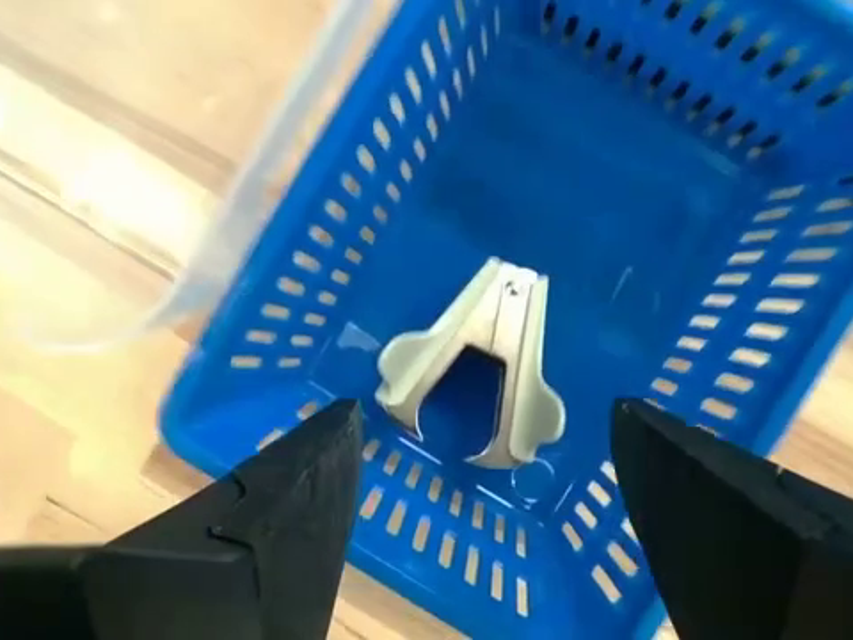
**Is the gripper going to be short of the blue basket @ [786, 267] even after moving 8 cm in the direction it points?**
No.

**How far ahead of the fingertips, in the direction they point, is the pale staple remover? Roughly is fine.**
5 cm.

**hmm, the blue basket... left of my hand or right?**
Right.

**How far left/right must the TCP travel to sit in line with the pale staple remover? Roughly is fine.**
1 cm right.

